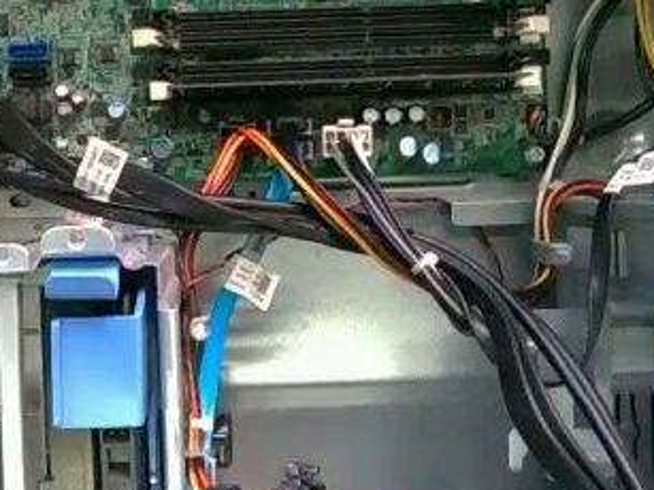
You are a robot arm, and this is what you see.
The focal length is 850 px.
**Range to point [484, 99]?
a: 34.9 cm
b: 17.0 cm
c: 4.0 cm
d: 8.3 cm**
a

**quick check: point [167, 318] or point [422, 333] closer to cam?
a: point [422, 333]
b: point [167, 318]**
b

**Give me the range from the camera to point [361, 50].
a: 172.6 cm
b: 33.5 cm
c: 99.9 cm
d: 57.8 cm**
b

